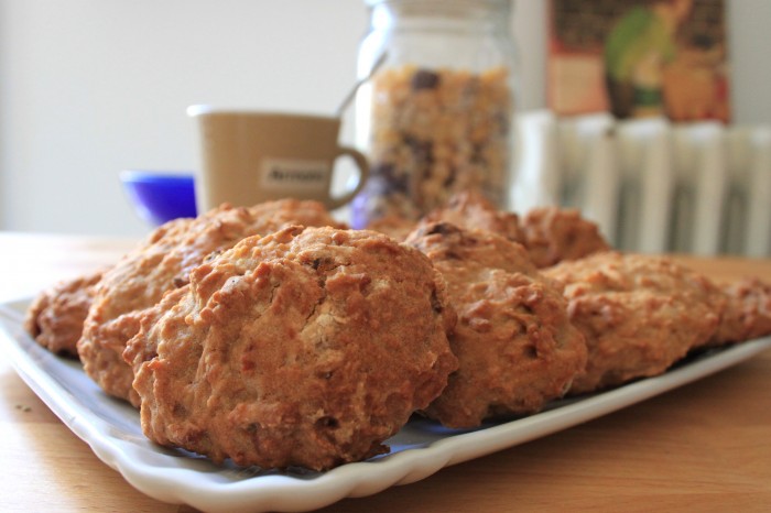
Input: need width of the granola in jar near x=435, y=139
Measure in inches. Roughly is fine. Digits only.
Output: 5
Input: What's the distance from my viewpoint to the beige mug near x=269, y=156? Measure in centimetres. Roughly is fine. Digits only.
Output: 78
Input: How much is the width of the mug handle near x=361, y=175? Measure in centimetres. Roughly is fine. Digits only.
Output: 2
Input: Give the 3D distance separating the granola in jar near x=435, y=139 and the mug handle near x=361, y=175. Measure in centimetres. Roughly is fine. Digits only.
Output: 6
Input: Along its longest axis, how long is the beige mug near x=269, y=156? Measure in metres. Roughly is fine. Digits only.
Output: 0.11
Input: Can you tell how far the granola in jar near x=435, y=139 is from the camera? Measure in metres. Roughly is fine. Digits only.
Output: 0.82
